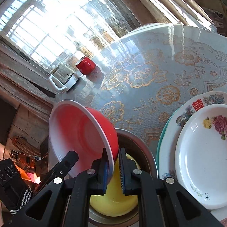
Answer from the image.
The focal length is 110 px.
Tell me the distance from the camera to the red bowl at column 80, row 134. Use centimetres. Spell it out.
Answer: sixteen centimetres
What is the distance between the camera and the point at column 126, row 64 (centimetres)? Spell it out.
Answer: thirty-nine centimetres
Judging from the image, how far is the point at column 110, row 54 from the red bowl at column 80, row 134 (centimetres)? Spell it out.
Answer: fifty-four centimetres
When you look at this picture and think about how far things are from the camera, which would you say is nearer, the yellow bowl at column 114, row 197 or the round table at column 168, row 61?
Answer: the yellow bowl
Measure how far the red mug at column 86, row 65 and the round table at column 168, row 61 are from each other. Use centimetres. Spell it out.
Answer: forty centimetres
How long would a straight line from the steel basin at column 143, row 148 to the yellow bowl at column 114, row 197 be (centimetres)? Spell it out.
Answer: twelve centimetres
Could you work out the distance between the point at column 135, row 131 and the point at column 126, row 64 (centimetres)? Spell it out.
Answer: twenty-eight centimetres
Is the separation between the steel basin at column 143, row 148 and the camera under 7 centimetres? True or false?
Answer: false
